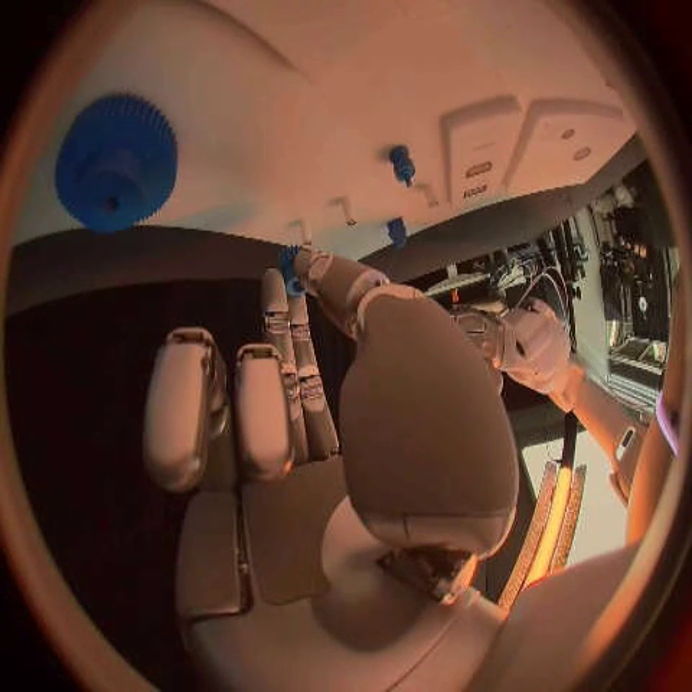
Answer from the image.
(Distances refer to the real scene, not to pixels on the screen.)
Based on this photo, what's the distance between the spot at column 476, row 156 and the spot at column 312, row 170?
11.9 cm

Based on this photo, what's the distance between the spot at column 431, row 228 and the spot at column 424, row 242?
6.2 cm

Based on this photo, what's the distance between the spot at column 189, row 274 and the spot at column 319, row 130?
18.6 cm

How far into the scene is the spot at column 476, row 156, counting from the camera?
9.5 cm

